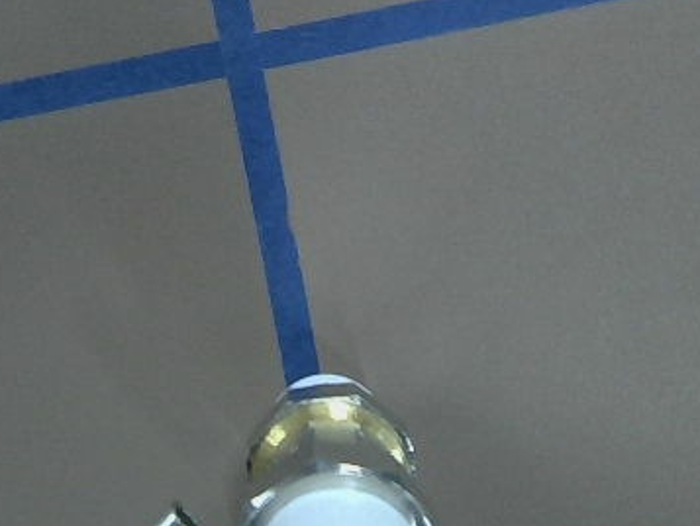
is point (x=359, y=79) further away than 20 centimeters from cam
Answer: Yep
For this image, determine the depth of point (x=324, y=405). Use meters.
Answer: About 0.237 meters from the camera.
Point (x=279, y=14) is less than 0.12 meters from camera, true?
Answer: Nope
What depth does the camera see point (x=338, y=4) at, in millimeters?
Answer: Roughly 236 millimeters.
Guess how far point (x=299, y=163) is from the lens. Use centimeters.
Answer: Approximately 24.3 centimeters.
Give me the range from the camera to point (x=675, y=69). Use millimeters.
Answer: Estimated at 239 millimeters.
